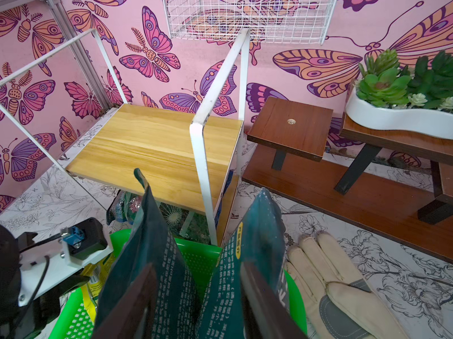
Prompt: Hooking the cream glove and towing it rightward across the picture would take it which way, toward the centre or away from the centre?
Response: away from the centre

Prompt: Is the cream glove lost if only the left half of the frame is kept?
Response: yes

